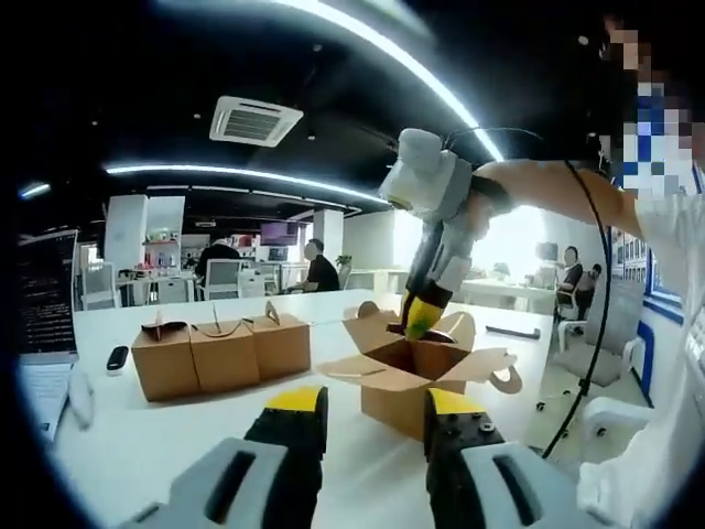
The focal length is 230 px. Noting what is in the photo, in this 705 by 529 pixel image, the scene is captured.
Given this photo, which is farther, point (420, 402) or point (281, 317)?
point (281, 317)

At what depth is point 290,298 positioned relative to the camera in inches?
44.18

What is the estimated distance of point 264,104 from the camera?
1.57 meters

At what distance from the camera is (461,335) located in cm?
30.2

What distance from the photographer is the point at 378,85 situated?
1760mm

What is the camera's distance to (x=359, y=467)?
168mm

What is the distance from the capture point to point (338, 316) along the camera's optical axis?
2.587ft

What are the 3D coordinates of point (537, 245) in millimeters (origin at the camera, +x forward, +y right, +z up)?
(3344, 3001, 686)

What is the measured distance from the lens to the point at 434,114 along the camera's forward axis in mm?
2226

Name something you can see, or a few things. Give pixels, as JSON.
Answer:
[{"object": "open paper box", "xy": [419, 375]}]

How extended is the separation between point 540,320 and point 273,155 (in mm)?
3958

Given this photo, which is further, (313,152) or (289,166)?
(289,166)

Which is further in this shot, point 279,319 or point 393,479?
point 279,319

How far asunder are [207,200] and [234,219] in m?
1.00

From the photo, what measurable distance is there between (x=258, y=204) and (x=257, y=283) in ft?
11.28

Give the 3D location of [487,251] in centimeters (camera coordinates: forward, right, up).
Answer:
(425.6, 238.7, 64.1)

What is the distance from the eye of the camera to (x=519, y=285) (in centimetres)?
204.0

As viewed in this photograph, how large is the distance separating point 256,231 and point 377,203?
3.38 meters
